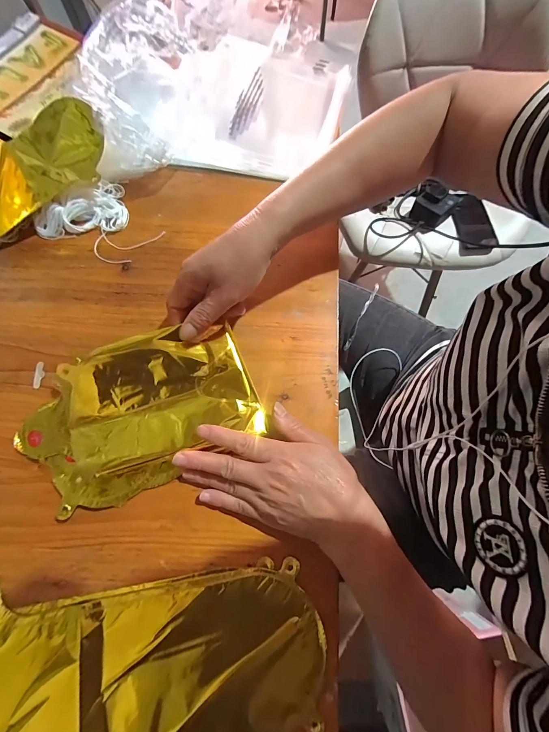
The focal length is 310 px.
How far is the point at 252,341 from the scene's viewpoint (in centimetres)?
33.9

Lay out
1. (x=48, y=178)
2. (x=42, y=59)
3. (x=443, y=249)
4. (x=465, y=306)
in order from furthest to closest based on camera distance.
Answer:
(x=465, y=306) > (x=443, y=249) > (x=42, y=59) > (x=48, y=178)

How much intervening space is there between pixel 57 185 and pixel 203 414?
0.323 meters

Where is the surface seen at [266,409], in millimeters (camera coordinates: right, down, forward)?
(-9, 45, 317)

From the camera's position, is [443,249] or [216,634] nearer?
[216,634]

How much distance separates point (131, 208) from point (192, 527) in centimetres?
37.4

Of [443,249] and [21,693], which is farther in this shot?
[443,249]

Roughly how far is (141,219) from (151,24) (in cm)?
23.3

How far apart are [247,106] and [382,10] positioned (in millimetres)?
477

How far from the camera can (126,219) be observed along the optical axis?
0.376 m

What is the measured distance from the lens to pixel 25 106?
399 mm

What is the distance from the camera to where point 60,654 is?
0.249 metres

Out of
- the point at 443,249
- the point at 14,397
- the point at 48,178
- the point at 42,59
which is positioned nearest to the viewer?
the point at 14,397

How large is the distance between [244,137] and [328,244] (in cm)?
20.3

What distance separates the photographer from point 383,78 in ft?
2.364

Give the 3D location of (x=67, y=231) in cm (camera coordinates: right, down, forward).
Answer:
(-25.0, -16.2, 37.0)

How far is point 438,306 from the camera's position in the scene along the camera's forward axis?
1.142 metres

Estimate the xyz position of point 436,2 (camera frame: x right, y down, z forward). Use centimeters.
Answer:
(33.5, -75.3, 63.6)

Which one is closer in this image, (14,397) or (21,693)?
(21,693)

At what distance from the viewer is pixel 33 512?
28.4 centimetres

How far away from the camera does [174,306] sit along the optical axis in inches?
11.72

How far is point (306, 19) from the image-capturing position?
1.712 meters

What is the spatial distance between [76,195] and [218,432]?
332 mm
